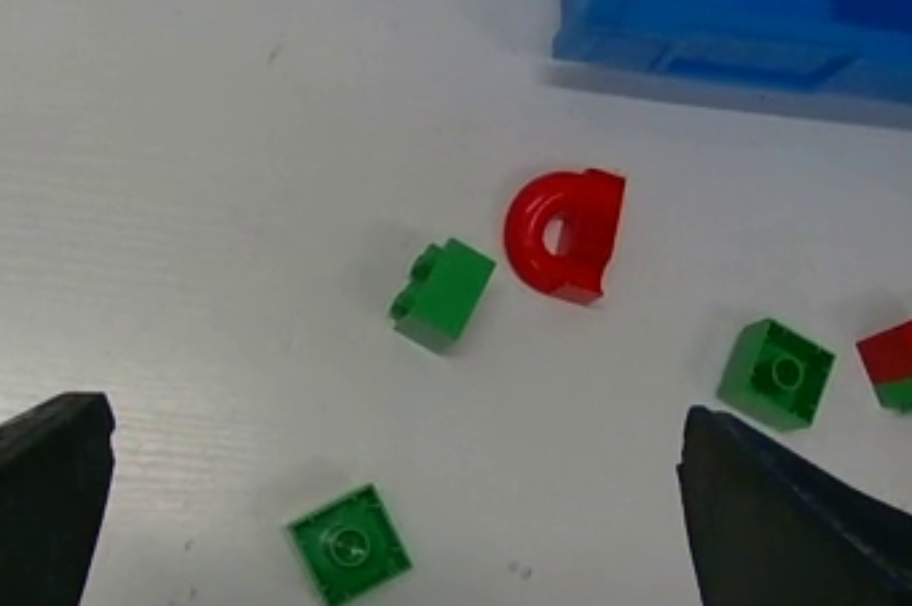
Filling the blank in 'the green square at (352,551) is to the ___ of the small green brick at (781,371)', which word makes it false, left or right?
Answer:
Right
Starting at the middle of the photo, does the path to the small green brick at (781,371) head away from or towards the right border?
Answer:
Towards
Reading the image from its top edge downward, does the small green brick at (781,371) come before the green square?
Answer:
Yes
